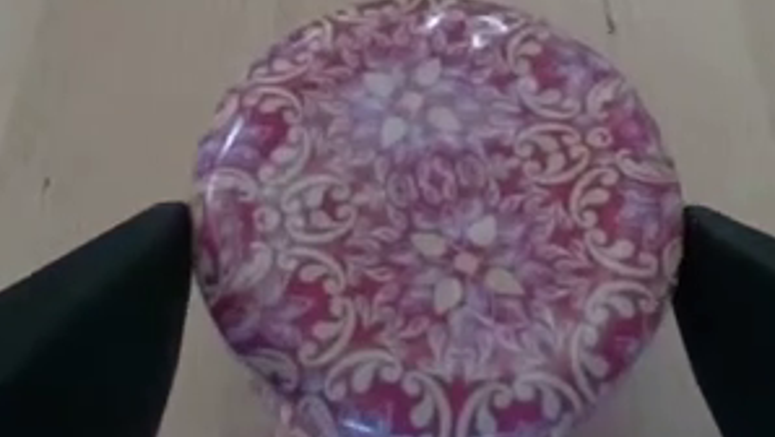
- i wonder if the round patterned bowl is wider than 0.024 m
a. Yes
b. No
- a.
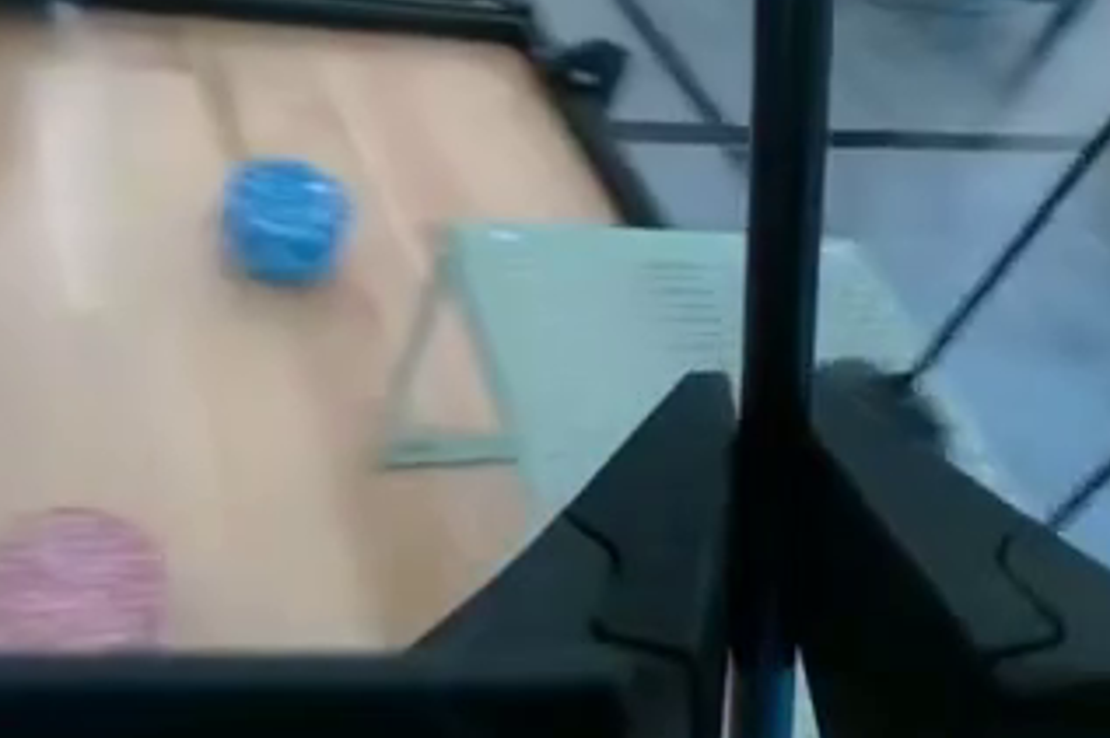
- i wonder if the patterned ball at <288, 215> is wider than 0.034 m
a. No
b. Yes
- b.
